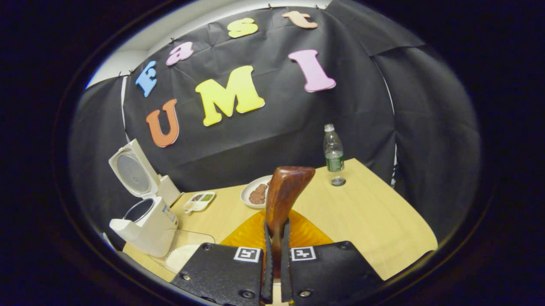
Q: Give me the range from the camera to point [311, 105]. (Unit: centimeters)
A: The camera is 63.7 cm from point [311, 105].
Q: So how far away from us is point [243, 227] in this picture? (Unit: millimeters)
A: 100 mm.
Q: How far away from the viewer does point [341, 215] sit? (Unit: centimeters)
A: It's 30.6 cm away.
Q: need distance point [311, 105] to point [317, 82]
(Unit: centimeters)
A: approx 15.0 cm
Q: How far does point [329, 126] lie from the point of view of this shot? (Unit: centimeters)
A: Its depth is about 40.5 cm.
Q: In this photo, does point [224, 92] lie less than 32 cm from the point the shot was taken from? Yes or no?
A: no
